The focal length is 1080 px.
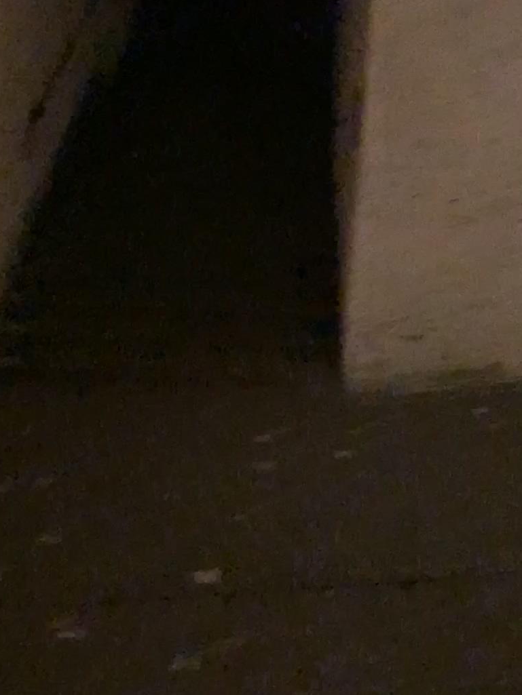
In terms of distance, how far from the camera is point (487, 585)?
403 centimetres

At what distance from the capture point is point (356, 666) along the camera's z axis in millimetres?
3340

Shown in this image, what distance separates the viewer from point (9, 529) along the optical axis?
15.0 feet

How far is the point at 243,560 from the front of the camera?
432 cm

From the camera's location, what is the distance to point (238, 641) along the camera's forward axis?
3531 millimetres

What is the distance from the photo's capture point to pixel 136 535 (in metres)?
4.57
